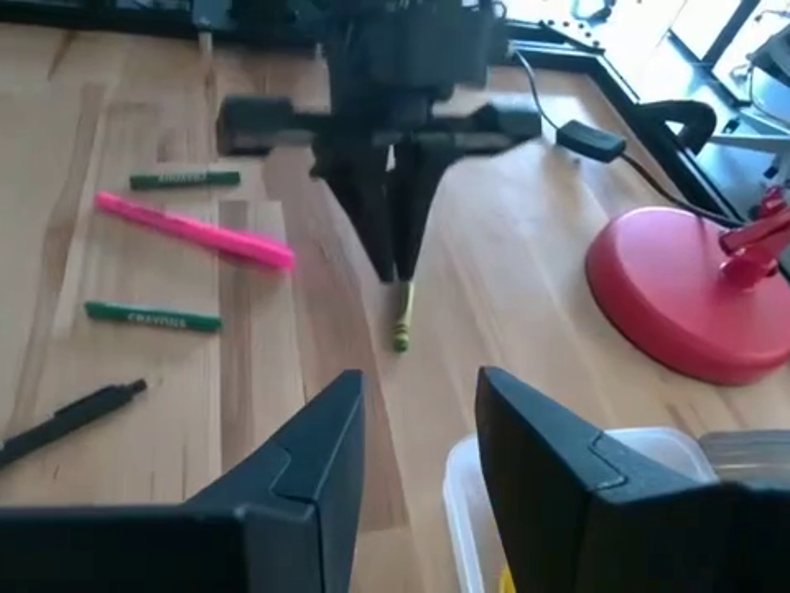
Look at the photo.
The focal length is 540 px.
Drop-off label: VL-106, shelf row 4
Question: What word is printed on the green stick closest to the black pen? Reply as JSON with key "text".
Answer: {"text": "CRAYONS"}

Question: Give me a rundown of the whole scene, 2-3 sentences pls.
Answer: A wooden tabletop has two green crayons, a bright pink pen or marker and a black pen on the left, with a red round base and a clear plastic container on the right. A dark gripper at the top is over a thin yellow-green stick with a green end. Two more dark gripper fingers come in from the bottom of the view.

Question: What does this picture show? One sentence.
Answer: Dark robot-style grippers over a wooden table with pens, crayons, a clear plastic container and a red round base.

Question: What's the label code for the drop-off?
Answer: The drop-off label code is VL-106.

